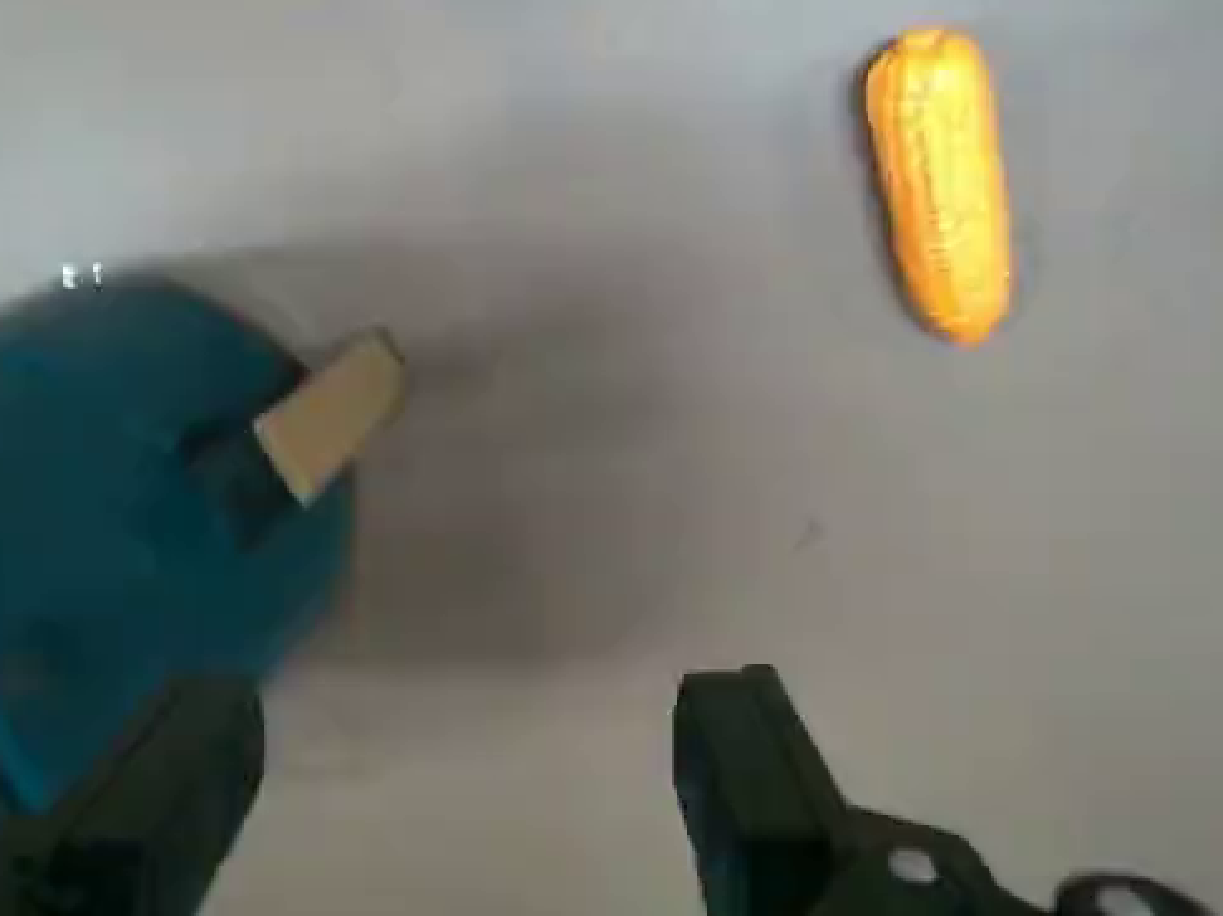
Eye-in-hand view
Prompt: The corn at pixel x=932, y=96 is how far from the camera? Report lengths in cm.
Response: 37.9cm

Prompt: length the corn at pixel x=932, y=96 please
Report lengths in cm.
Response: 13.3cm

